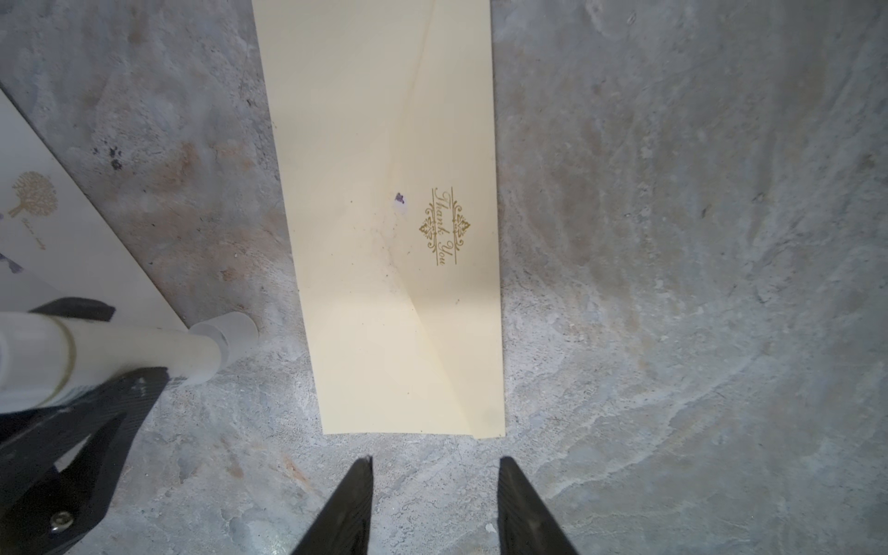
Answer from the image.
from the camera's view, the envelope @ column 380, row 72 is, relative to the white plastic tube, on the right.
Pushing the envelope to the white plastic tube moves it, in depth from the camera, closer
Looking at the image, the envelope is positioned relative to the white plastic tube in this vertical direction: up.
